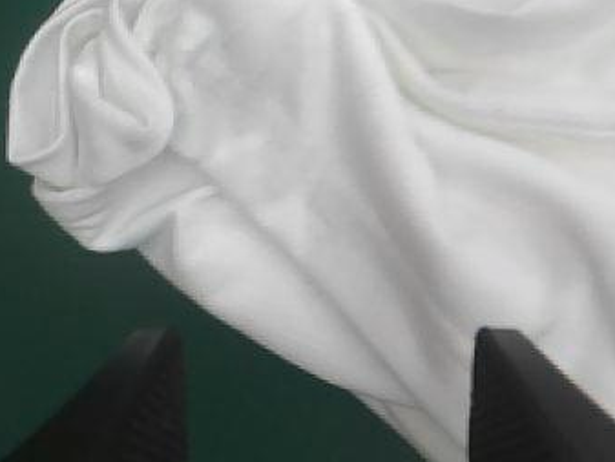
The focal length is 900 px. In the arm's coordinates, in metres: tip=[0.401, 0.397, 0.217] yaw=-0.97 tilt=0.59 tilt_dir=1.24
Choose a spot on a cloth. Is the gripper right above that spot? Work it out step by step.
Cloth: pixel (493, 72)
Spot straight below the gripper: (459, 337)
Gap right in the image ≈ 0.007 m
Gap up in the image ≈ 0.061 m
Image right, in the arm's axes = (cos(yaw), sin(yaw)) = (cos(-0.97), sin(-0.97)) = (0.565, -0.825)
Image up, in the arm's axes = (-sin(yaw), cos(yaw)) = (0.825, 0.565)
Move = gap right × image right + gap up × image up = 0.007 × (0.565, -0.825) + 0.061 × (0.825, 0.565) = (0.054, 0.029) m
Target = tip + move = (0.401, 0.397) + (0.054, 0.029) = (0.455, 0.426) m
Length of the move = √(0.054² + 0.029²) = 0.061 m
Lined up (within 0.02 m)? 0.061 ≥ 0.02, so no
